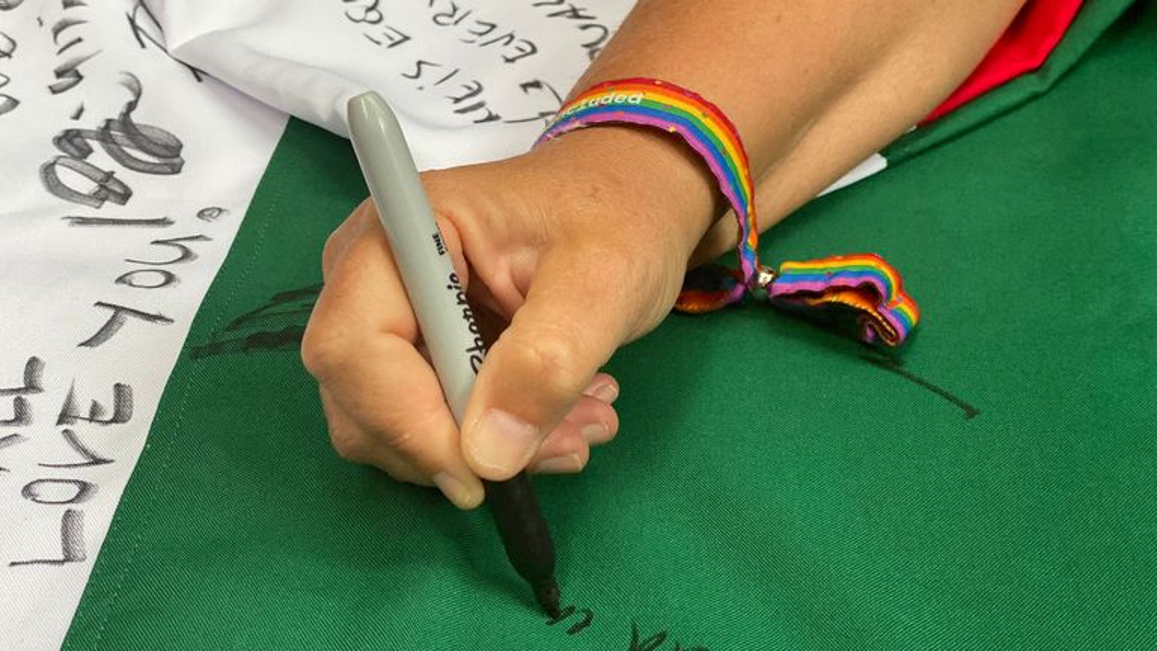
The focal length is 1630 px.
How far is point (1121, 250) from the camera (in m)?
0.464
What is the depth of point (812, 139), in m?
0.481
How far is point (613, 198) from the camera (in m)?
0.393
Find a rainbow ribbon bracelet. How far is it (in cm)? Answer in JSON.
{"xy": [725, 157], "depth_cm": 42.1}
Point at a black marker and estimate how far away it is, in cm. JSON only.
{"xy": [446, 318], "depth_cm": 36.4}
